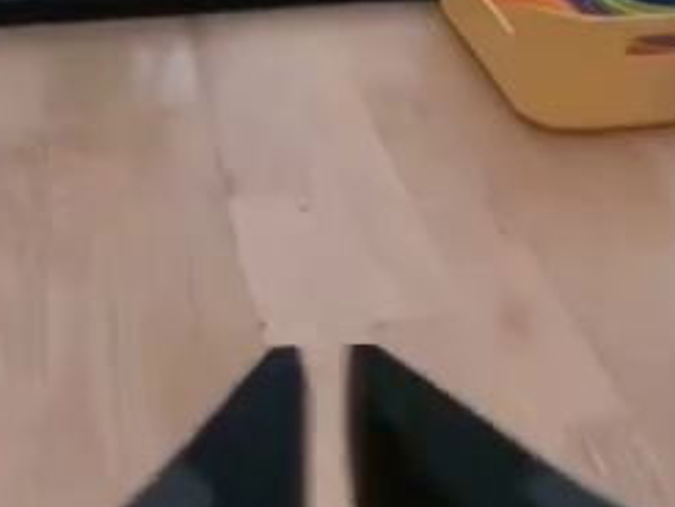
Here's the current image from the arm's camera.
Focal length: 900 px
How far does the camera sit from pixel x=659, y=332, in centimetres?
41.3 cm
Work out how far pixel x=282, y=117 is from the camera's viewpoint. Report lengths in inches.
20.4 in
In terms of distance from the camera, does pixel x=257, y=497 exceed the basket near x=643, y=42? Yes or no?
no
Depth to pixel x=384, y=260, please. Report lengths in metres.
0.432 m
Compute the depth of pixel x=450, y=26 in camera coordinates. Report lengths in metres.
0.620 m
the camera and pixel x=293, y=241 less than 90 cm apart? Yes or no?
yes
